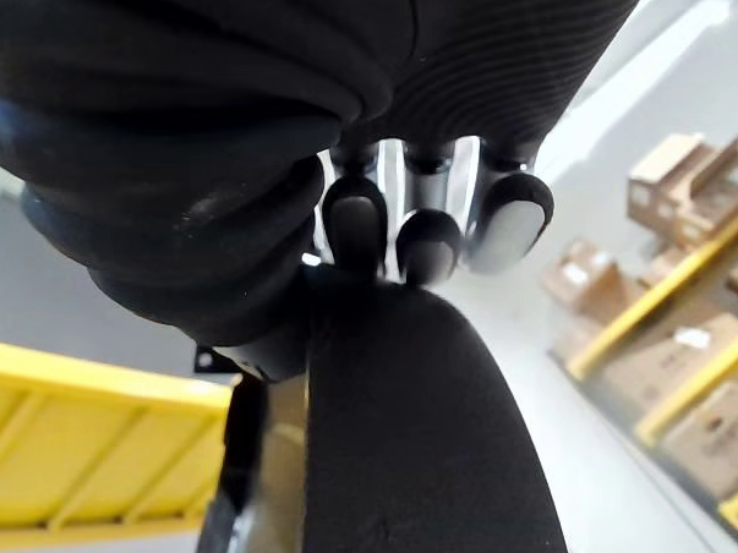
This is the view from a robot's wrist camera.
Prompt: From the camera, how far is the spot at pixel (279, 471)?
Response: ~10.8 centimeters.

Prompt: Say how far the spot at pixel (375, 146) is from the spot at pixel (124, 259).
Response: ~7.1 centimeters.

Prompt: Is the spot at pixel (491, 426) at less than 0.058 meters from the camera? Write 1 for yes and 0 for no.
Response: 0

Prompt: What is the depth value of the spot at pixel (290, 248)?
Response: ~8.1 centimeters.

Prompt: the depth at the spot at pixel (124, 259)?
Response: ~6.2 centimeters.

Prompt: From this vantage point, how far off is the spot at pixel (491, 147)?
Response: ~9.8 centimeters.

